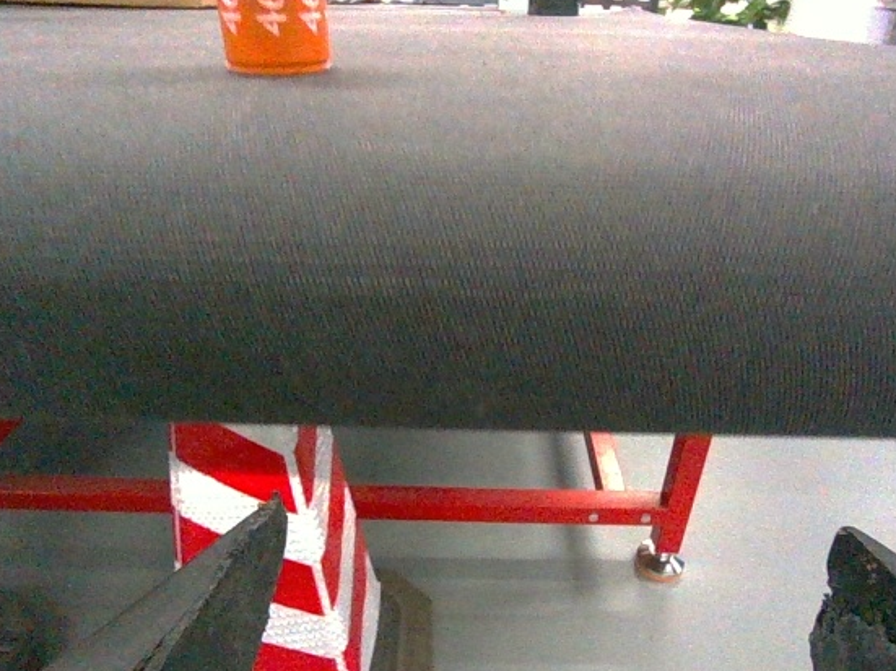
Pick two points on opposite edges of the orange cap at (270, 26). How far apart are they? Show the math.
Real size: about 4.6 cm
Edges: (220, 26), (327, 26)
Apparent size = 327 - 220 = 107 px
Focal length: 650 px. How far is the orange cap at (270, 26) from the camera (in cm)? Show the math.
Depth = focal length * real size / apparent size = 650 * 4.6 / 107 = 27.9 cm
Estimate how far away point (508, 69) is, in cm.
31.0
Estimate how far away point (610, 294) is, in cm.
15.9
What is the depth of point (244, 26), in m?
0.273
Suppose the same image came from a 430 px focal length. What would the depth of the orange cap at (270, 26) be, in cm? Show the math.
Depth = focal length * real size / apparent size = 430 * 4.6 / 107 = 18.5 cm
